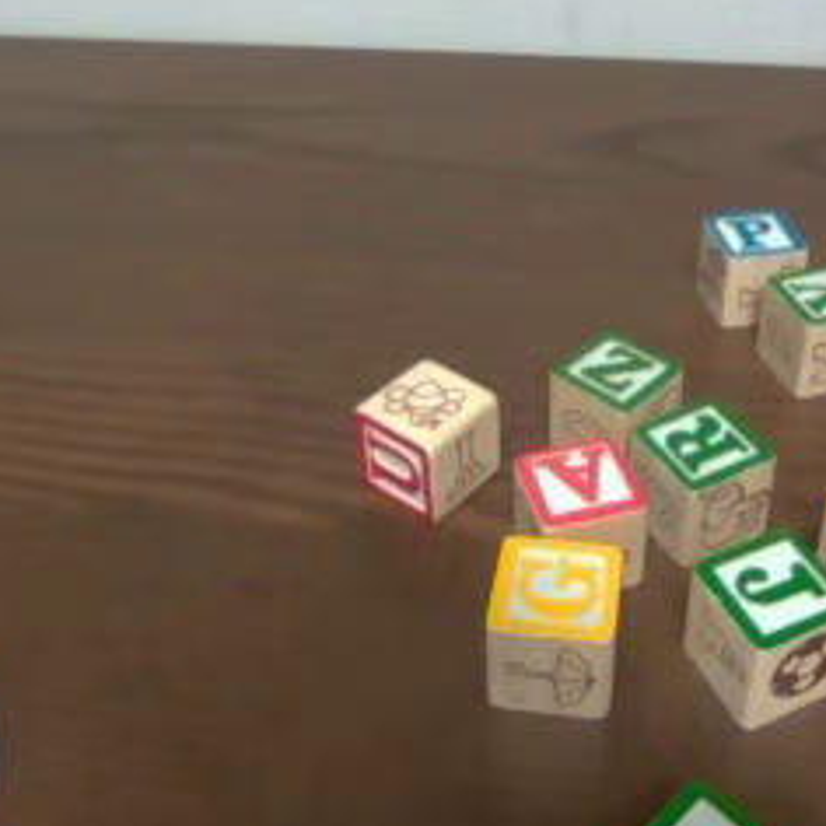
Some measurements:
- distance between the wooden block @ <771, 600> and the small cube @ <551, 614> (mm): 52
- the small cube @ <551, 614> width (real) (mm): 29
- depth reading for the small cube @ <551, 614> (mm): 264
